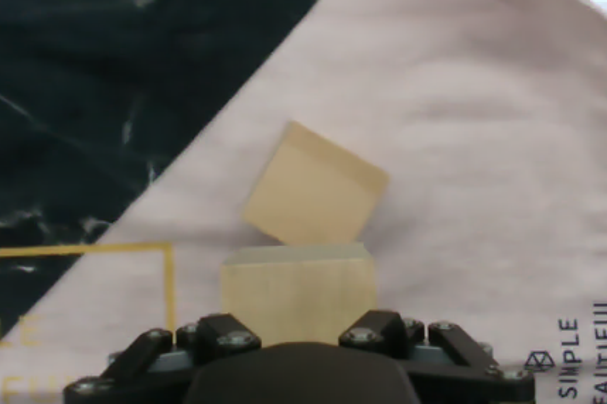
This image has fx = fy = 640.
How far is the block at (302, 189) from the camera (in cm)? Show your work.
Physical span: about 5.9 cm
Edge pixels: (266, 169), (364, 223)
Span in pixels = sqrt((364 - 266)^2 + (223 - 169)^2) = 112 px
Distance from the camera = focal length * physical span / span in pixels = 640 * 5.9 / 112 = 33.7 cm
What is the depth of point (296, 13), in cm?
38.4
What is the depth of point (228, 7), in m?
0.382
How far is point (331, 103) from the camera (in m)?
0.389
